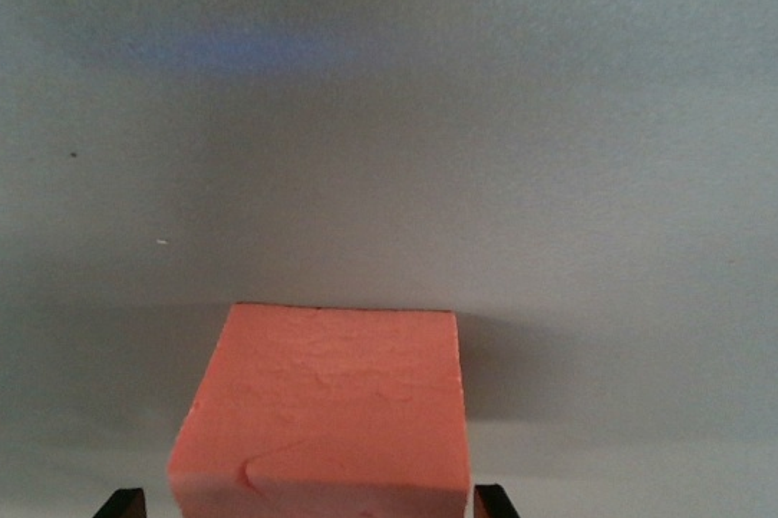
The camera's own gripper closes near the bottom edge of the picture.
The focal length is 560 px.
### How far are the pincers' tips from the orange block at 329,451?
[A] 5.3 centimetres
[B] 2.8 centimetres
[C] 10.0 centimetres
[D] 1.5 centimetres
[A] 5.3 centimetres

